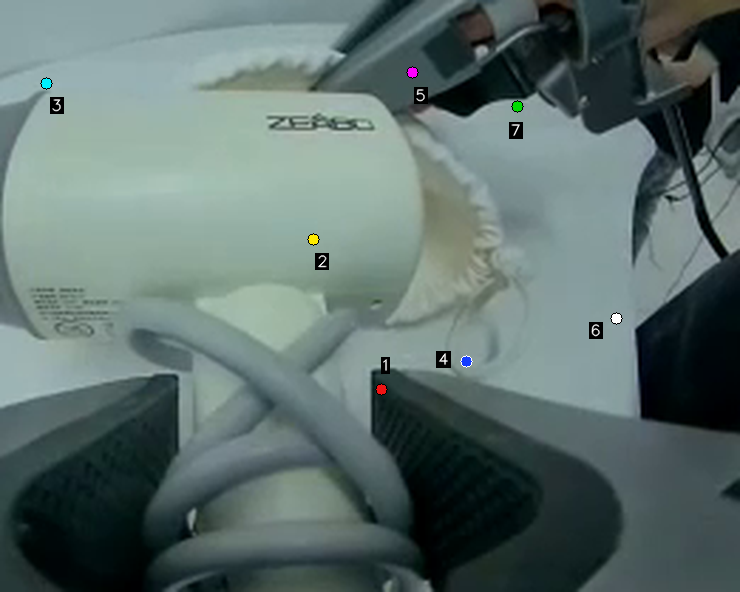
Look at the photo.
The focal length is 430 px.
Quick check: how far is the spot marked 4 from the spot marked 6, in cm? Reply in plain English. ~13.6 cm
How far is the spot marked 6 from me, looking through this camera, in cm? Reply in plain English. Estimated at 29.8 cm.
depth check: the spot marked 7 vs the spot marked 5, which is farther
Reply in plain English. The spot marked 7 is the more distant one.
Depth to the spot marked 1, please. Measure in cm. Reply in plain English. Somewhere near 8.2 cm.
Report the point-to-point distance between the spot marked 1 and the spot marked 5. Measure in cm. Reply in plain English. My estimate is 13.4 cm.
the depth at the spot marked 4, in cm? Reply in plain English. Roughly 23.8 cm from the viewpoint.
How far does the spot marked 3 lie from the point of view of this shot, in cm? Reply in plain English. The camera is 27.1 cm from the spot marked 3.
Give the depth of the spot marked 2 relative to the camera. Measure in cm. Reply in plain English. Looks like 8.1 cm.
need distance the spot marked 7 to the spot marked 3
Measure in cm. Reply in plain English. Approximately 52.4 cm.
